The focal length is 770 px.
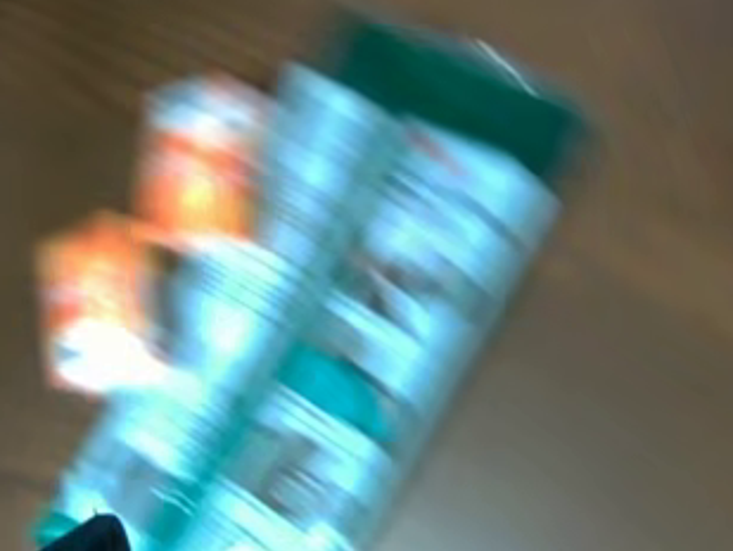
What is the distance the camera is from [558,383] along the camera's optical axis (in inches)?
12.54

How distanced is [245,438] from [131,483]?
0.201 ft

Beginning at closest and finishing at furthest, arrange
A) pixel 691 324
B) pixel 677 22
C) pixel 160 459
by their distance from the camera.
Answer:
1. pixel 691 324
2. pixel 677 22
3. pixel 160 459

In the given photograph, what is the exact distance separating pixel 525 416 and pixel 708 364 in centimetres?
7.7

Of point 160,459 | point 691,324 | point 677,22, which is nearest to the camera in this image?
point 691,324

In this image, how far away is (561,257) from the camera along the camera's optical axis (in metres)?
0.33

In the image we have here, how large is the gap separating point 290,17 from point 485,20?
0.10m

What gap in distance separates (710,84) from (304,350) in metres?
0.21

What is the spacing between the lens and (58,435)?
397 mm

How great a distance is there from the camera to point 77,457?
1.279 feet

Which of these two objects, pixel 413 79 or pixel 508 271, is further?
pixel 413 79

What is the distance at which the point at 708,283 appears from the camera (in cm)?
30.6

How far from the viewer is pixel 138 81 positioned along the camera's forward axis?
424 mm

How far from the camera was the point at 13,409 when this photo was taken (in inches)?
16.11

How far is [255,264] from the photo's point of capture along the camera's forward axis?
365 millimetres

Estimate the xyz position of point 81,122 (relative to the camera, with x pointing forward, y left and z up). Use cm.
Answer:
(43.2, 15.4, 8.3)

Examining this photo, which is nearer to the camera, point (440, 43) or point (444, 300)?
point (444, 300)

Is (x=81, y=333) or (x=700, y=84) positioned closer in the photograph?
(x=700, y=84)

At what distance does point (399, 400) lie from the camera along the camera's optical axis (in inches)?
12.84

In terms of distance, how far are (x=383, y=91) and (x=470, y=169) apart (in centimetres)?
6.1

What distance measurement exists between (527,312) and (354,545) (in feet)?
0.41

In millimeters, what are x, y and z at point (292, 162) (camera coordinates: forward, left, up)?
(370, 34, 53)

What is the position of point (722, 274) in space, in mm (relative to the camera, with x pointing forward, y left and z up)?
(305, -146, 0)
